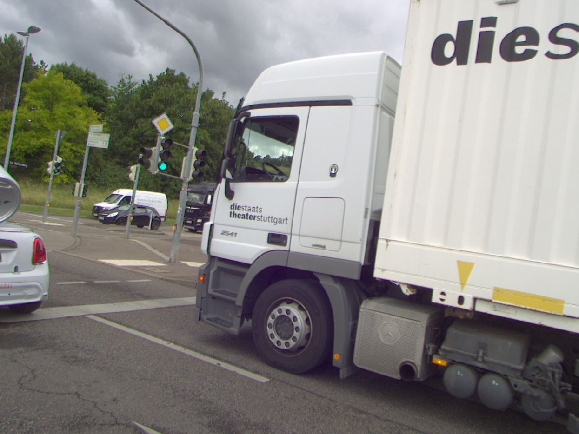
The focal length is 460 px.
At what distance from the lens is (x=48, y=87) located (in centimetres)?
4884

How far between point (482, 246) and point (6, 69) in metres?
56.1

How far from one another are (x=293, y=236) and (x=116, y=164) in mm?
55384

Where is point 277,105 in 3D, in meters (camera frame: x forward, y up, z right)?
(5.04, 1.17, -0.13)

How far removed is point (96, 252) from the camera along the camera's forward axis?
12849 millimetres

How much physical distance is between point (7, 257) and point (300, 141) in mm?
3787

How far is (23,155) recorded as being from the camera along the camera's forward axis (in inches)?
1817

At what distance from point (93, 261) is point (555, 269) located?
10.1m

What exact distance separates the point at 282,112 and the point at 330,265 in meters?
1.71

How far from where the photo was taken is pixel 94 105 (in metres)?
63.6

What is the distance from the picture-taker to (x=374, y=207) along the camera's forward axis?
4.30m

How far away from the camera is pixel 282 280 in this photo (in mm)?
5296

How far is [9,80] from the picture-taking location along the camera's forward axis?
53.7 metres

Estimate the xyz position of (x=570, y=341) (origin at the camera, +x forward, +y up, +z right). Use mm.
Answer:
(4037, -1074, 2526)

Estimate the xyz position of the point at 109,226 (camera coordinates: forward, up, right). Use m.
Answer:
(25.22, -0.47, -9.76)

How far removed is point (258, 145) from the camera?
5.03m

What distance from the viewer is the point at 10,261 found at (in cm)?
476

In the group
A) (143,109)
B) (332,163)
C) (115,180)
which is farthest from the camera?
(143,109)

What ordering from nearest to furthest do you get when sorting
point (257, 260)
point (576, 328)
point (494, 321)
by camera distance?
point (576, 328) → point (494, 321) → point (257, 260)

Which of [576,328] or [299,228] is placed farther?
[299,228]

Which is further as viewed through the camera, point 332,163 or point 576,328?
point 332,163

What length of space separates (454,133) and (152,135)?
55.4 meters

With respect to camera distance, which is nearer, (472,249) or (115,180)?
(472,249)
